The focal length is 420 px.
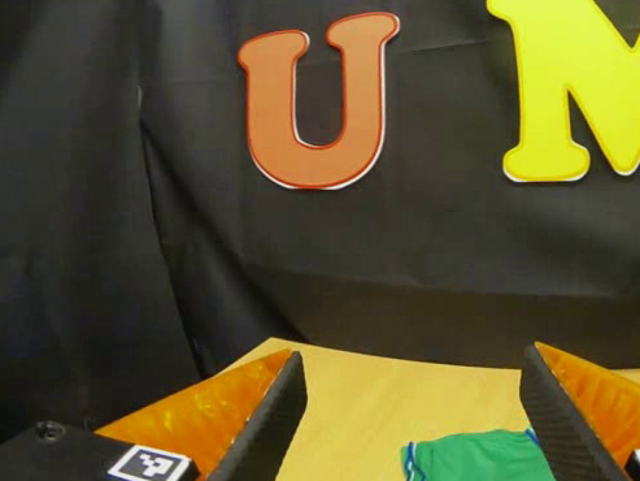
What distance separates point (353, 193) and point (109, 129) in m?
0.55

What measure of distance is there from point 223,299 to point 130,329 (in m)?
0.23

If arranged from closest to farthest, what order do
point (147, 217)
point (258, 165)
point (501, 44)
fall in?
1. point (501, 44)
2. point (258, 165)
3. point (147, 217)

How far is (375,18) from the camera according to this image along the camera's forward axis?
50.2 cm

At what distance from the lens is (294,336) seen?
0.79 m

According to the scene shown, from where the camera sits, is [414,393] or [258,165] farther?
[258,165]

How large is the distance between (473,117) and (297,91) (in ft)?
0.94

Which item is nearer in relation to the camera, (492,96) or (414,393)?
(492,96)

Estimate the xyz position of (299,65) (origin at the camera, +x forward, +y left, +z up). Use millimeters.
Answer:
(599, 45, 303)

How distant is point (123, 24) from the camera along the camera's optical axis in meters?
0.74

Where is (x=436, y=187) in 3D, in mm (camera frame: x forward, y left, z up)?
(521, -152, 77)

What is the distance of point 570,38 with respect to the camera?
14.13 inches

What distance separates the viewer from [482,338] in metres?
0.57

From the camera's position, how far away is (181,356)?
0.91 meters

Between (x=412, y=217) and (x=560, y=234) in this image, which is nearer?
(x=560, y=234)

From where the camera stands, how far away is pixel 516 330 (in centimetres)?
53.5

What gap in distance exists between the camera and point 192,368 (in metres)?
0.93

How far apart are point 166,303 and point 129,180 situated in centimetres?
30.4

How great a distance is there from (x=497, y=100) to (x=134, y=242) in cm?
75.6

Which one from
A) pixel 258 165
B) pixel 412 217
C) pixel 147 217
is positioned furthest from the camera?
pixel 147 217

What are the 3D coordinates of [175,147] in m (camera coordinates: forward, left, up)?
(0.798, 0.302, 0.195)

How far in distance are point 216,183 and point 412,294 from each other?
1.378 feet

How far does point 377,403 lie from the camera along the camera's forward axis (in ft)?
1.87
